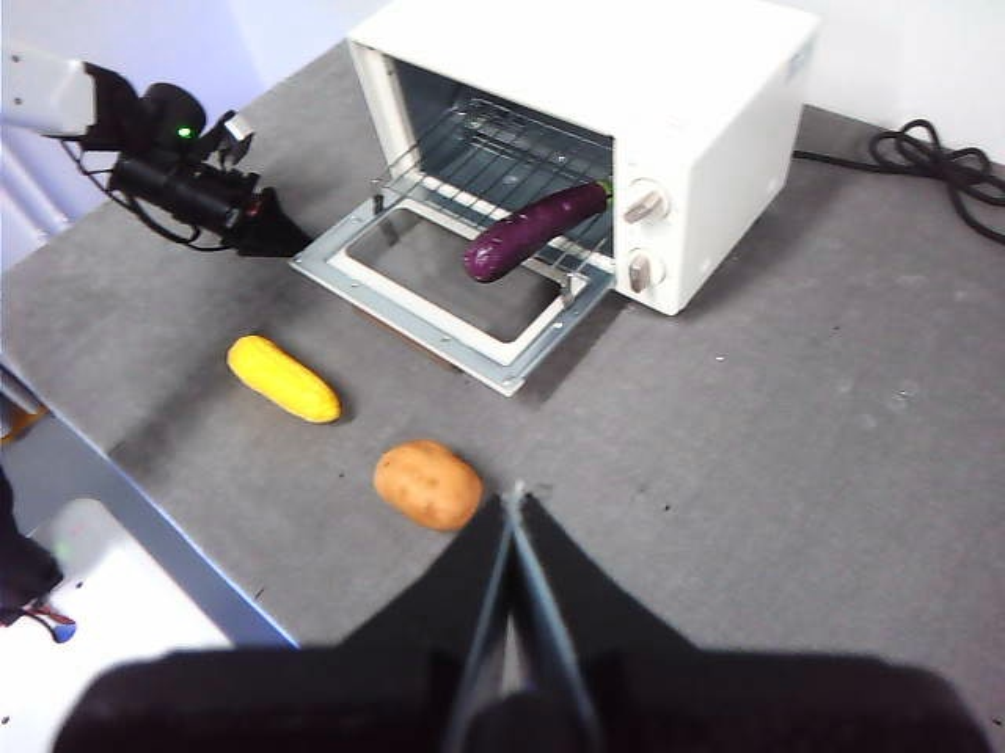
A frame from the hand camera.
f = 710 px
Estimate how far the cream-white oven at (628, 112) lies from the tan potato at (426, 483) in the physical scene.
Roughly 0.322 m.
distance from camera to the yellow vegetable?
It's 0.641 m away.
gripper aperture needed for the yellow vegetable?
Just about 0.044 m.
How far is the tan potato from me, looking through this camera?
Somewhere near 0.543 m.
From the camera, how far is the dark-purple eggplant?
The dark-purple eggplant sits about 0.602 m away.
